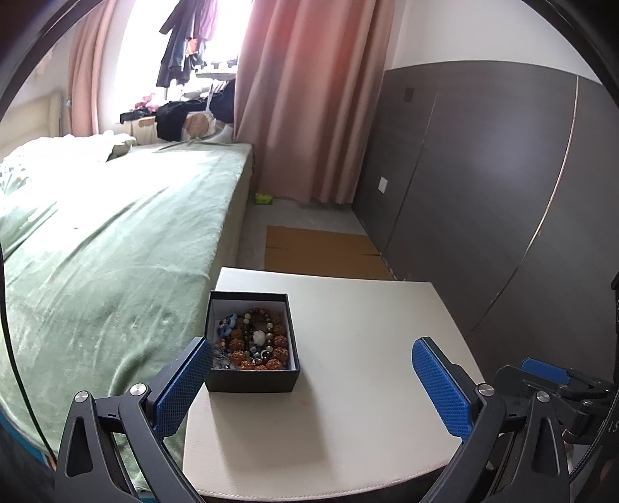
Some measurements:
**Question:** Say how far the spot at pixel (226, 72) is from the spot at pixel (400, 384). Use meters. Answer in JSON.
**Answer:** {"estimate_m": 1.886}

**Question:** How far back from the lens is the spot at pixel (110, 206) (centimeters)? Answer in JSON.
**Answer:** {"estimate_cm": 51.0}

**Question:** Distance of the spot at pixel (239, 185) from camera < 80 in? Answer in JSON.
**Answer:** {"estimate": true}

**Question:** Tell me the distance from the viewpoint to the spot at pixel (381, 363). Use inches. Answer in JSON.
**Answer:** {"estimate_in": 12.1}

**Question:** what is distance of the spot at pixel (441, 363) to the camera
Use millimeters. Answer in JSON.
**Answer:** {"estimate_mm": 81}

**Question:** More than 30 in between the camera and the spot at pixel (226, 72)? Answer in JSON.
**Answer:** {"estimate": true}

